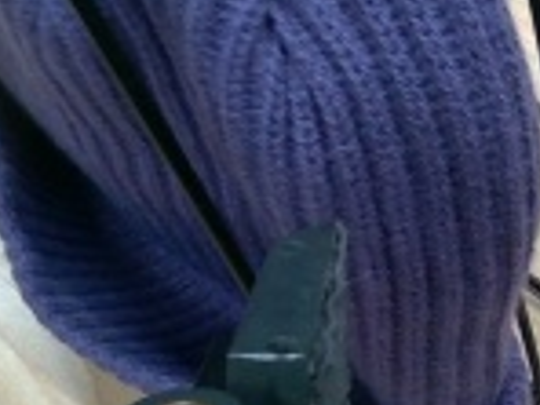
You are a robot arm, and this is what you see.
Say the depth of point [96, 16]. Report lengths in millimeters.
approximately 116 mm
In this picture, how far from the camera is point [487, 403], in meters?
approximately 0.164 m
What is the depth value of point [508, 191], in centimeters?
approximately 12.1 cm
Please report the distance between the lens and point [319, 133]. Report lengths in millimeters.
approximately 119 mm
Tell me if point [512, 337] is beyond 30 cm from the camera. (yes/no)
no
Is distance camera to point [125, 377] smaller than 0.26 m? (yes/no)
yes
